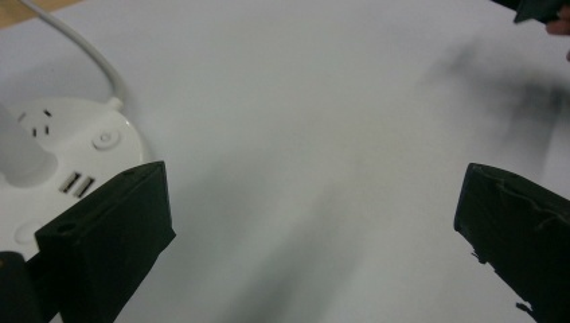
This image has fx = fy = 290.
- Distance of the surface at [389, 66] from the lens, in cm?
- Approximately 31.0 cm.
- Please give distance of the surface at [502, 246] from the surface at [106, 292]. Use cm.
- Approximately 9.3 cm.
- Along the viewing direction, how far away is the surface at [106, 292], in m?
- Approximately 0.063 m.
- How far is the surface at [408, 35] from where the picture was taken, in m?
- Approximately 0.346 m.
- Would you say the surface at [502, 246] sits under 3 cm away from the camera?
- No.
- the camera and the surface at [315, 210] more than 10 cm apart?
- Yes.
